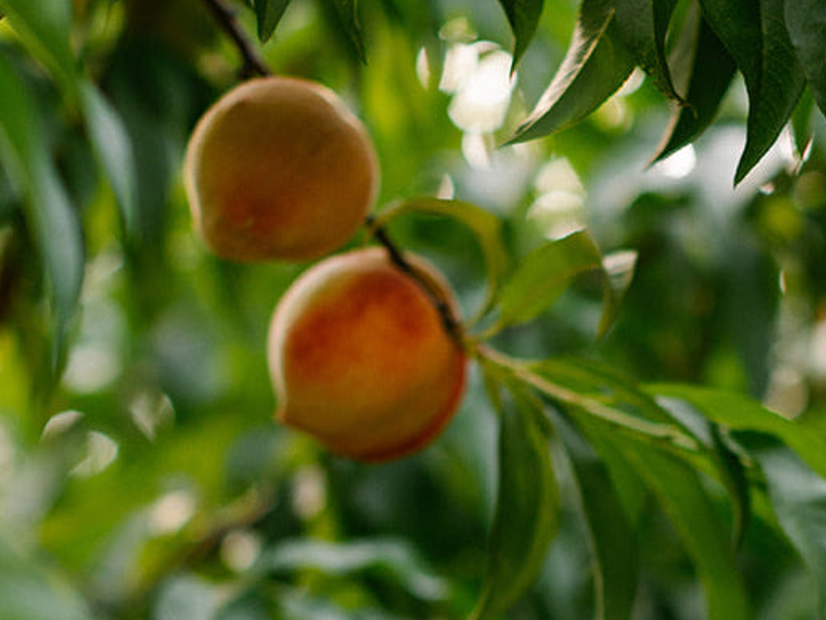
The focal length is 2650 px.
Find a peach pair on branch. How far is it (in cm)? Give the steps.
Pixel: (344, 301)
Opposite edges: (239, 87), (417, 449)
Span in the image = √((417 − 239)² + (449 − 87)²) = 403 px
True span ≈ 15.3 cm
Distance from the camera = focal length × true span / span in the image = 2650 × 15.3 / 403 = 100.6 cm
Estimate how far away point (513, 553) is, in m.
1.020
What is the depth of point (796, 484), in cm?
93.2
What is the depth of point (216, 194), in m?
0.991
